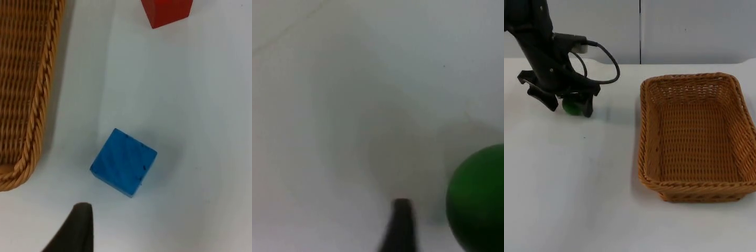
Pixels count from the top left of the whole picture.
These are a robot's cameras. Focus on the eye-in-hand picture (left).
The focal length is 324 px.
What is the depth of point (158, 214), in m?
0.350
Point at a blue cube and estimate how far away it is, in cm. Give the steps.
Pixel: (124, 162)
Endpoints: (109, 184), (137, 140)
Size in the image = √((137 − 109)² + (184 − 140)²) = 52 px
True size ≈ 5.2 cm
Depth = focal length × true size / size in the image = 324 × 5.2 / 52 = 32.4 cm
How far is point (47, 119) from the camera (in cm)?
38.4
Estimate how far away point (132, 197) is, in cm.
35.5
